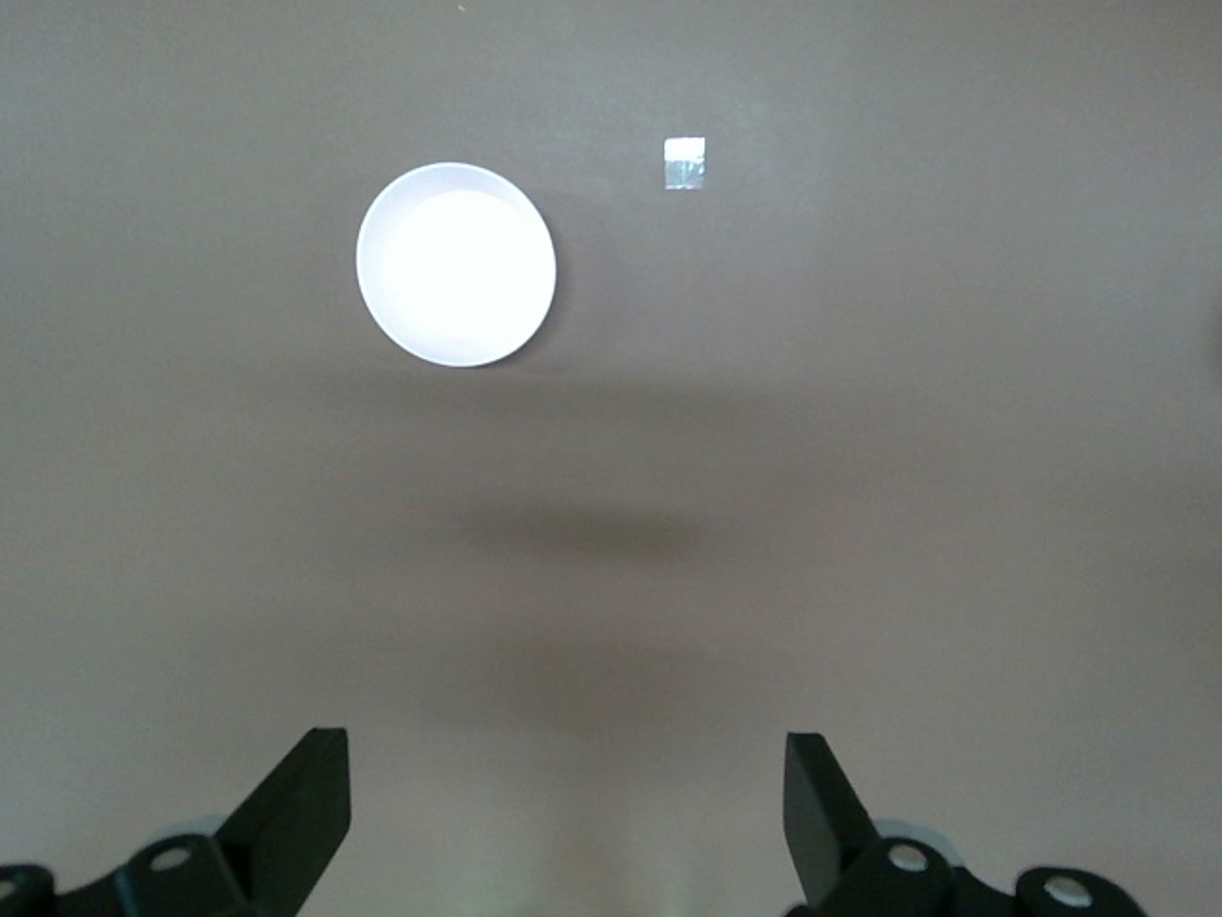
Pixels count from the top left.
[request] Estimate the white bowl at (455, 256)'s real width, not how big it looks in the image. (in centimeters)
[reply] 12.5 centimeters.
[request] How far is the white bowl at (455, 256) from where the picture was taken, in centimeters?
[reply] 48.6 centimeters.
